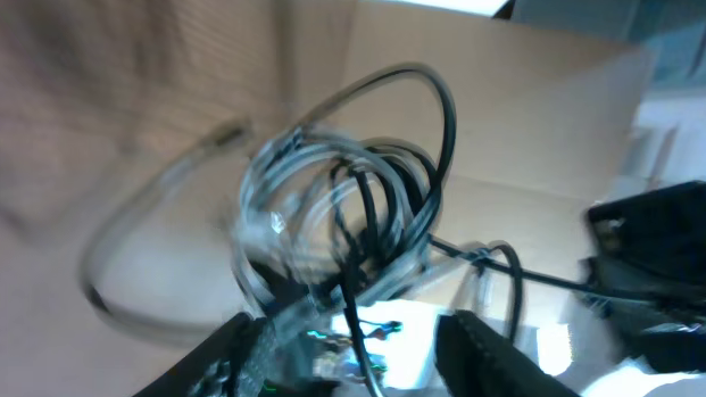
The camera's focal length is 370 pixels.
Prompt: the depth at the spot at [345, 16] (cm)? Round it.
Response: 85

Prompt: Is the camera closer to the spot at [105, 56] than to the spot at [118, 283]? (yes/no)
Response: Yes

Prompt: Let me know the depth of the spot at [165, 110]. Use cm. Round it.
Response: 25

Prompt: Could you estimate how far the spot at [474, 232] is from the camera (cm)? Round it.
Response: 103

